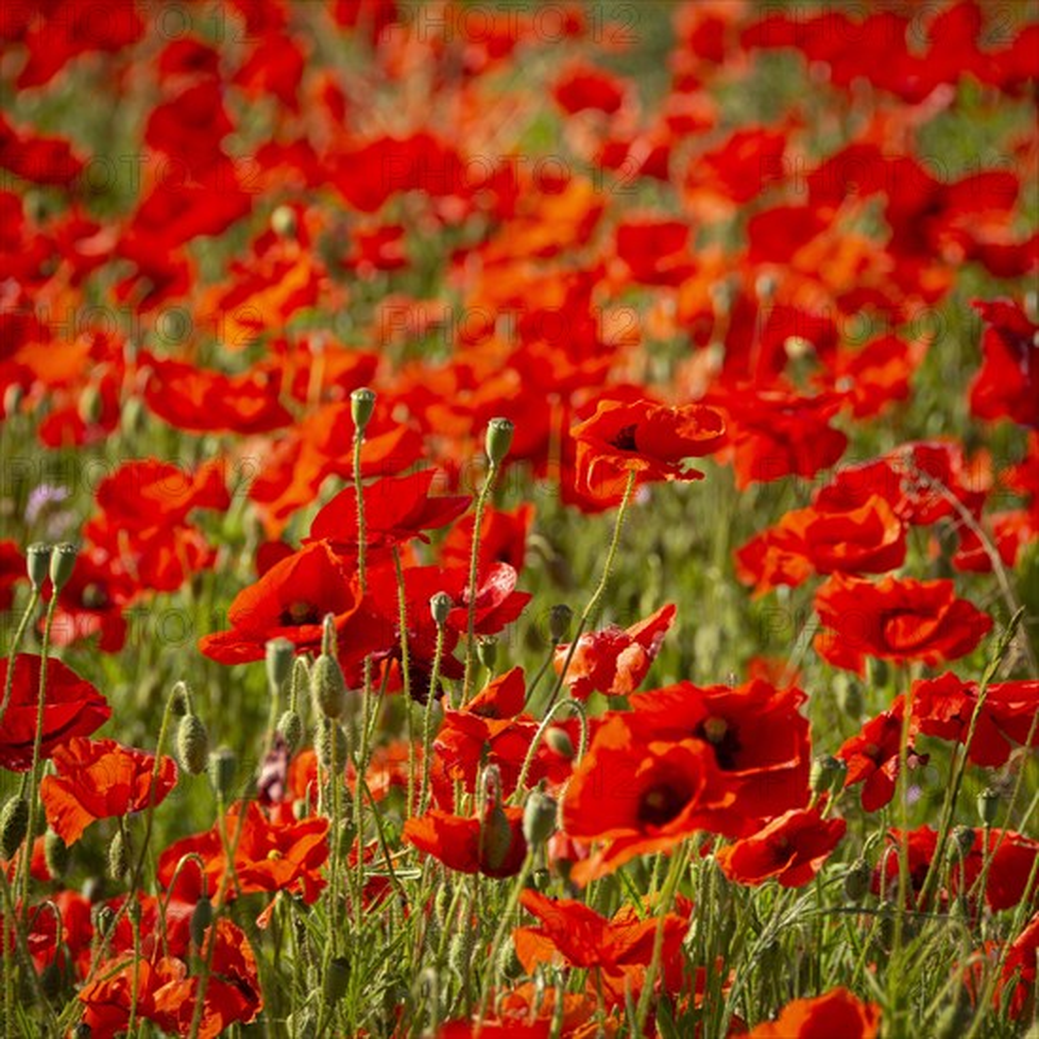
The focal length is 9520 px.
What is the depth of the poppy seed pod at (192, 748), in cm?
374.5
